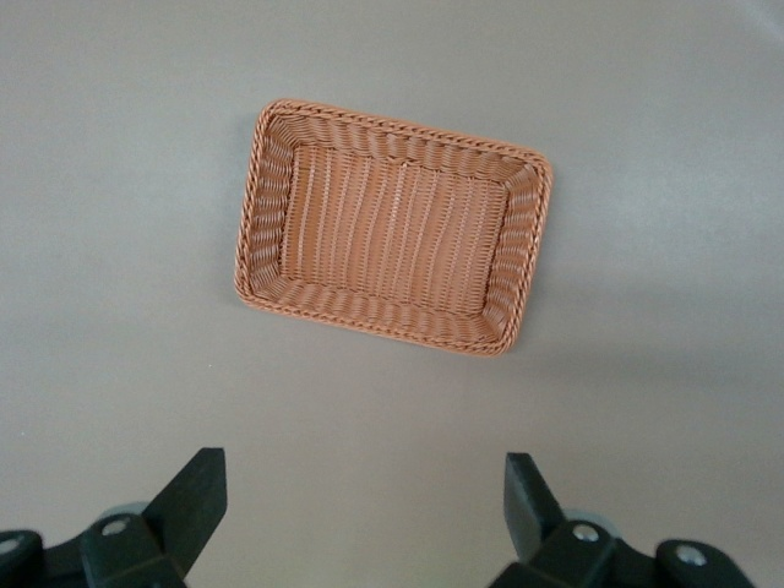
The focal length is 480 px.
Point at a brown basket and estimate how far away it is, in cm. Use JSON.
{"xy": [387, 227], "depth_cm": 60.8}
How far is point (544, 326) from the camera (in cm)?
61.9
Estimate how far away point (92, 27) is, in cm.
58.5
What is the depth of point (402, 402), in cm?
64.0
